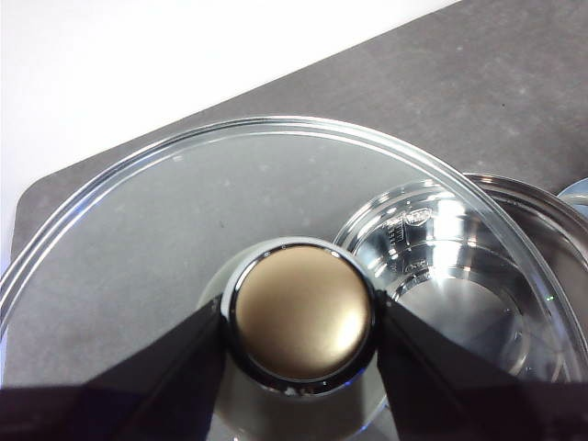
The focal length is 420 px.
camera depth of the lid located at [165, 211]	66.8 centimeters
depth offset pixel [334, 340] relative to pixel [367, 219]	-29.6 centimeters
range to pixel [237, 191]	65.1 centimeters
